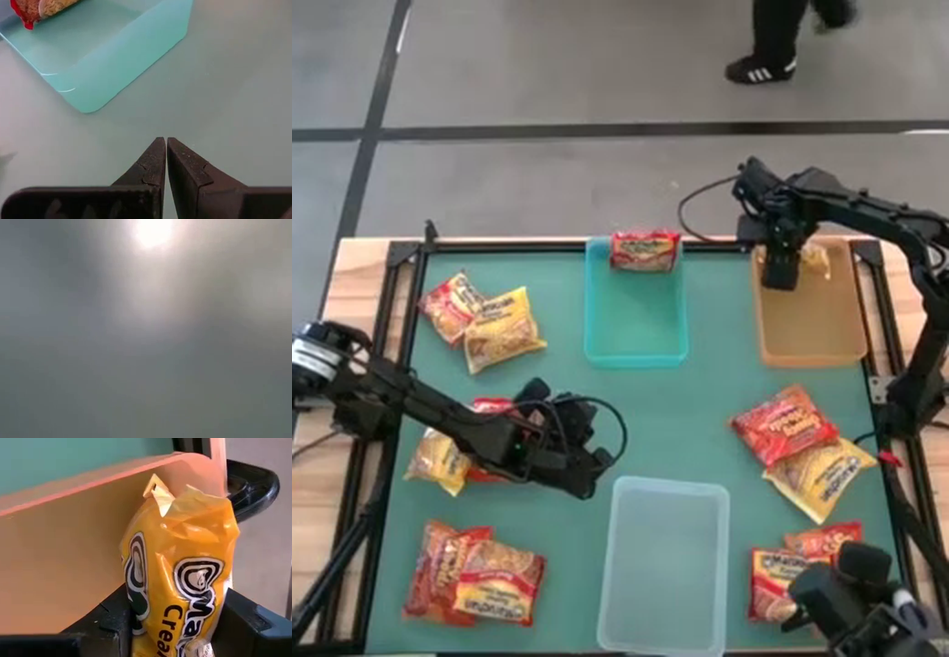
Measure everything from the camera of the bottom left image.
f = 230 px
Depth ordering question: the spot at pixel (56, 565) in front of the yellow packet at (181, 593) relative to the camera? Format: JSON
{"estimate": false}

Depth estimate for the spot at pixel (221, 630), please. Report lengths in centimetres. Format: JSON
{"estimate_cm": 8.1}

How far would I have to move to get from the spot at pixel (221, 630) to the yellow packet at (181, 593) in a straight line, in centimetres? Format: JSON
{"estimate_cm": 2.8}

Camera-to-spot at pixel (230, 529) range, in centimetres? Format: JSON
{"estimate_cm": 6.3}

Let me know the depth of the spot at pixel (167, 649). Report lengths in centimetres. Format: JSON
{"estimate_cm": 7.3}

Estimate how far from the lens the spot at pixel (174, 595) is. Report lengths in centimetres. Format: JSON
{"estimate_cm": 6.5}

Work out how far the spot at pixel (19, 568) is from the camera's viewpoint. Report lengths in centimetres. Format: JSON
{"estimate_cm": 15.9}

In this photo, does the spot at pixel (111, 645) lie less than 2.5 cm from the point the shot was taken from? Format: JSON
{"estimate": false}

